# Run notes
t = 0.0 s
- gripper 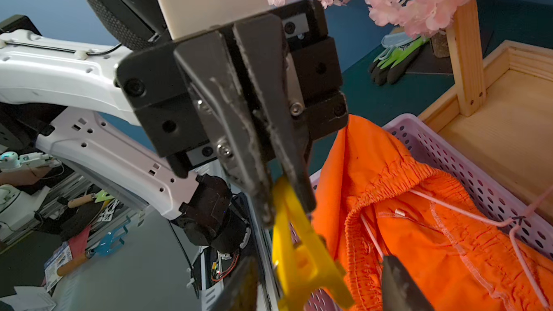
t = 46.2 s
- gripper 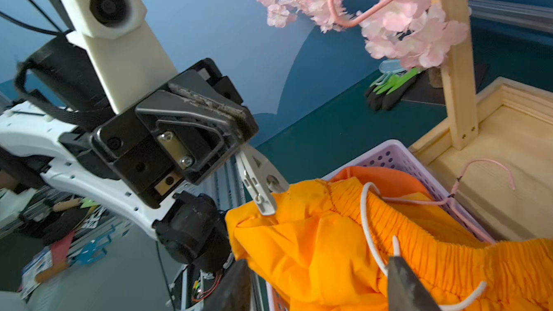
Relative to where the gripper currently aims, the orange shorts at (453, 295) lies 4.6 inches right and 5.5 inches down.
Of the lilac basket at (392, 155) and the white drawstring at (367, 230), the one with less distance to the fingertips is the white drawstring.
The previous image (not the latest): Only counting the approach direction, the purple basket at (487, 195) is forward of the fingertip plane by 7.7 inches.
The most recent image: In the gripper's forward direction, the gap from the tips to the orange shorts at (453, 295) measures 3.4 inches.
